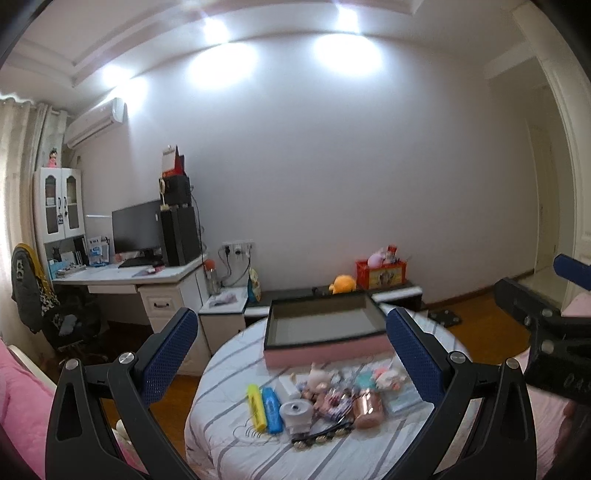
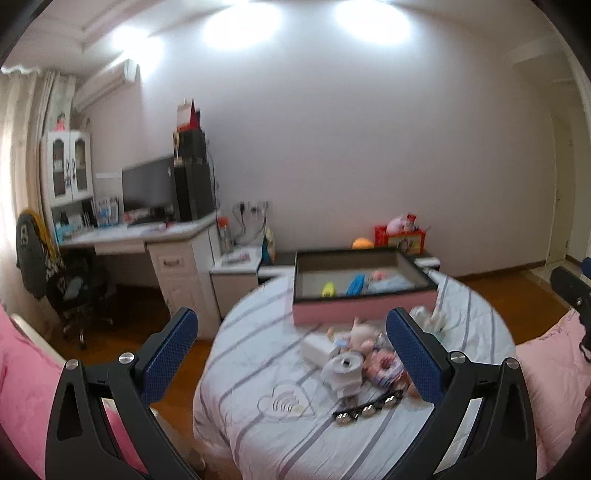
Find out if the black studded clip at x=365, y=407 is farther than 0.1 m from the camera yes
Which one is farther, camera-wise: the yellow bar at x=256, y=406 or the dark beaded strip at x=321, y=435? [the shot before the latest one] For the yellow bar at x=256, y=406 versus the dark beaded strip at x=321, y=435, the deeper object is the yellow bar.
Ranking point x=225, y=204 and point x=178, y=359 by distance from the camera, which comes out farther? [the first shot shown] Comparing point x=178, y=359 and point x=225, y=204, the more distant object is point x=225, y=204.
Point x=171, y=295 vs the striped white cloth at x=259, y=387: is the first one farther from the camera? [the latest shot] yes
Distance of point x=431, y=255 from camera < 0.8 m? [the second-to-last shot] no
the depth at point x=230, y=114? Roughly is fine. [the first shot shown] The z-distance from the camera to point x=230, y=114 is 1.5 m.
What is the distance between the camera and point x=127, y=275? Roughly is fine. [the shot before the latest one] Point x=127, y=275 lies at roughly 1.2 m from the camera.
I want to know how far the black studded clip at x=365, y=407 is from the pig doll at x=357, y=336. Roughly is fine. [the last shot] Measured in 3D, the distance from the black studded clip at x=365, y=407 to the pig doll at x=357, y=336 is 0.1 m.
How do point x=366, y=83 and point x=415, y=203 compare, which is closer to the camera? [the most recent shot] Of point x=415, y=203 and point x=366, y=83, the one nearer the lens is point x=366, y=83.
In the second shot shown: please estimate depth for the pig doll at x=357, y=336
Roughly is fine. Measured from the camera, the pig doll at x=357, y=336 is 0.3 m away.
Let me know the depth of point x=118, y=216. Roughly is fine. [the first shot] Looking through the camera, point x=118, y=216 is about 1.5 m away.
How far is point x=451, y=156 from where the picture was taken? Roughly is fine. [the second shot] In camera coordinates, point x=451, y=156 has a depth of 1.4 m.
